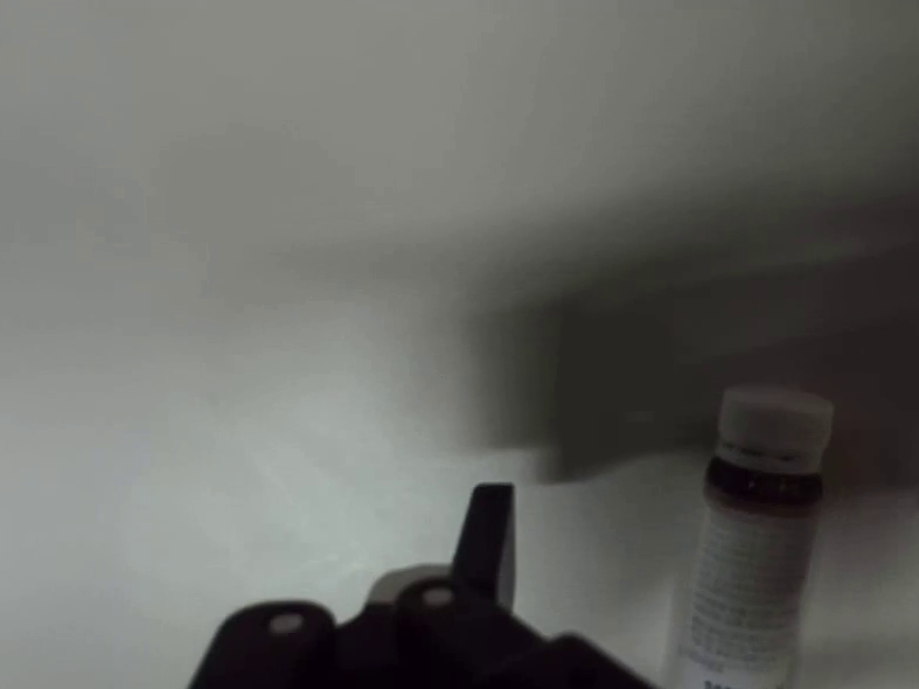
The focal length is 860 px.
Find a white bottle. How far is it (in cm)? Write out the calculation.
Pixel: (764, 482)
Opposite edges: (700, 543), (808, 561)
Size in pixels = √((808 − 700)² + (561 − 543)²) = 109 px
Actual size ≈ 2.3 cm
Depth = focal length × actual size / size in pixels = 860 × 2.3 / 109 = 18.1 cm
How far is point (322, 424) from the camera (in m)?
0.191
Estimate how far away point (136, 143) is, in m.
0.178
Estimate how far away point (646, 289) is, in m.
0.182
